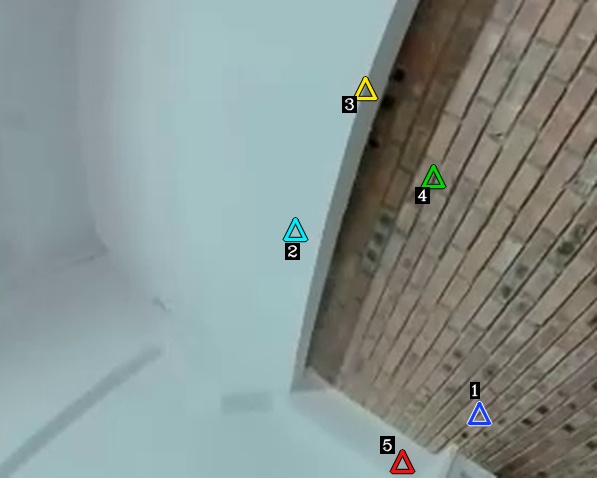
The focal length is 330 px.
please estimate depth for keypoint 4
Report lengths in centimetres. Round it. ~81 cm.
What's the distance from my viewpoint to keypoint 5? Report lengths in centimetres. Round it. ~109 cm.
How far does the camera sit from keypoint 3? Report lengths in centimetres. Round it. ~73 cm.
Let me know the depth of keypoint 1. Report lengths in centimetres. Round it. ~89 cm.
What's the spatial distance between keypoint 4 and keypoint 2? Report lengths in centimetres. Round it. ~41 cm.
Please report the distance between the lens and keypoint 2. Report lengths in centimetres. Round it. ~99 cm.
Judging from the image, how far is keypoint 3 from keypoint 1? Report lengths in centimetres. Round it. ~103 cm.
